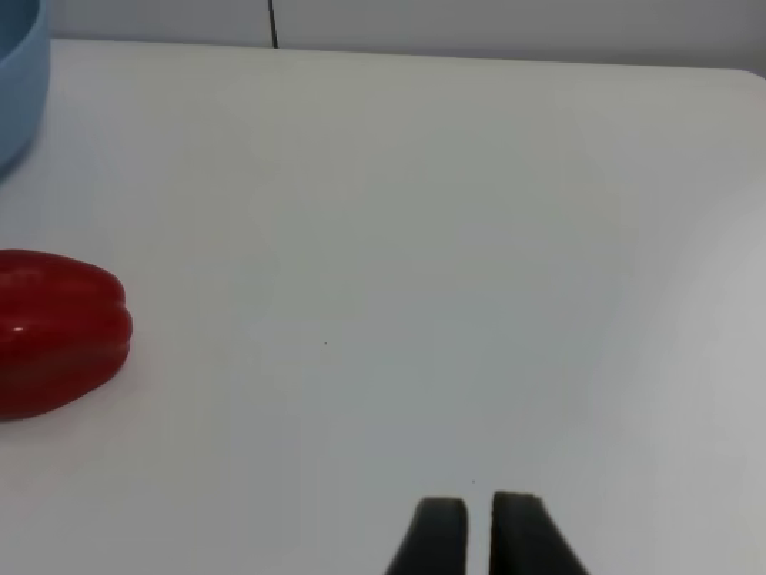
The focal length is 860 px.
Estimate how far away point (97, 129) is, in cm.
57.9
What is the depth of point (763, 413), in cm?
43.0
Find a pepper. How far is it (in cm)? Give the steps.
Location: (64, 317)
Opposite edges: (66, 257), (66, 403)
Size in pixels = 403 - 257 = 146 px
Physical size ≈ 7.0 cm
Distance = focal length * physical size / size in pixels = 860 * 7.0 / 146 = 41.2 cm
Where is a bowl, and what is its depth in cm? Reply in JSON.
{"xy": [30, 57], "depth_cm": 48.9}
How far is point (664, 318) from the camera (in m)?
0.471
